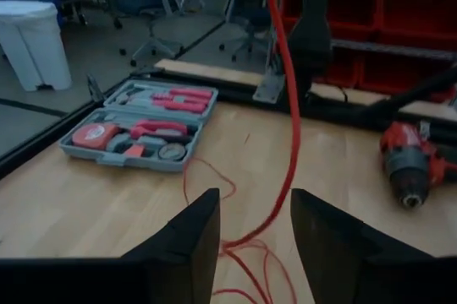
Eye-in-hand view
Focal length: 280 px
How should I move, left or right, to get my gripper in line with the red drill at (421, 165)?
Right
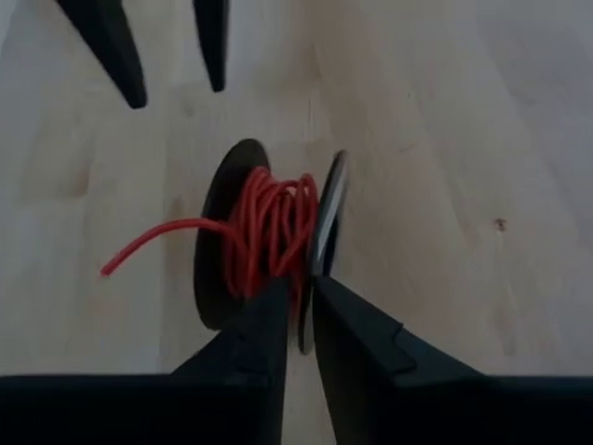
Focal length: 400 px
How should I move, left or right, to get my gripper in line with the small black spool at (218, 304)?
Left
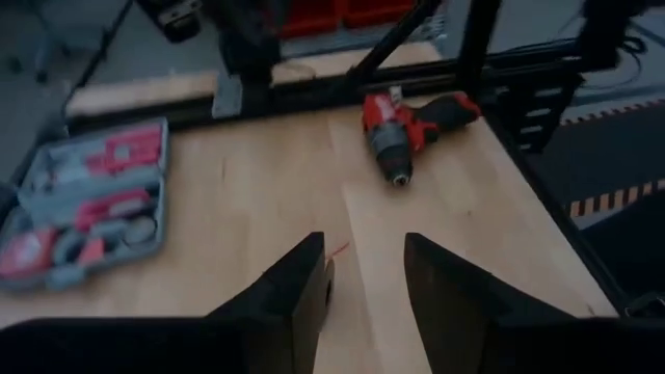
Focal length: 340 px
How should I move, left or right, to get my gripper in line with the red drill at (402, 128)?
Right
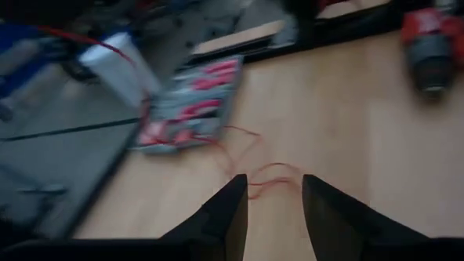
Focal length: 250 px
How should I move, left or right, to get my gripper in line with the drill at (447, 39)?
Right
